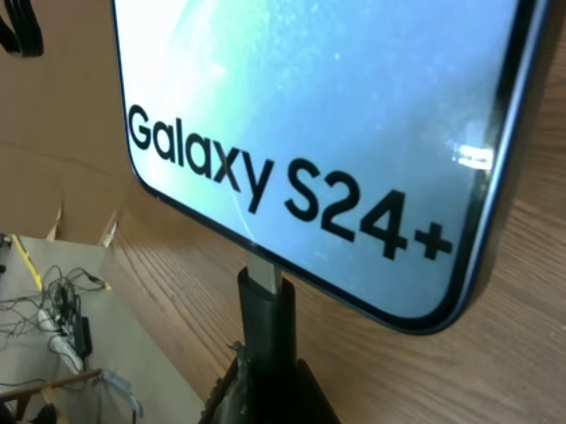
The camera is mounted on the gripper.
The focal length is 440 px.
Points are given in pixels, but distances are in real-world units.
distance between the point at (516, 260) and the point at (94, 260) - 241.2 centimetres
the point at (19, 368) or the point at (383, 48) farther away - the point at (19, 368)
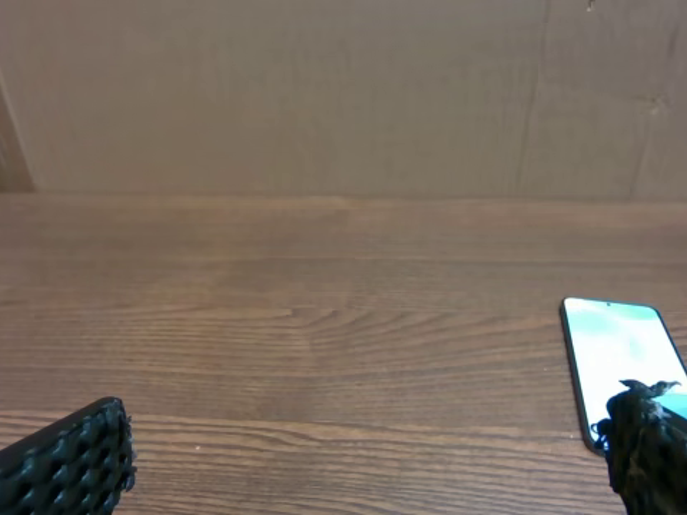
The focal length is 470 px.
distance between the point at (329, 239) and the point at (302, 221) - 5.9 centimetres
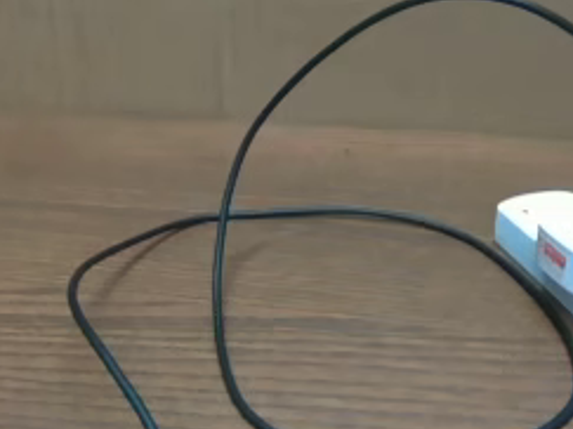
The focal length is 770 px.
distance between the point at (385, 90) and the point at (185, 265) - 24.9 centimetres
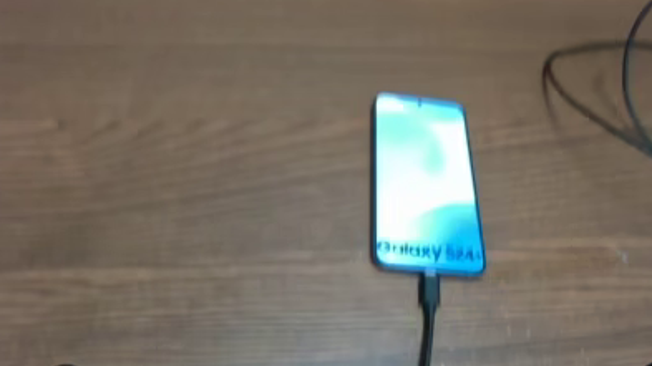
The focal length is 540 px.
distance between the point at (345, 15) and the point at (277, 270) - 28.2 centimetres
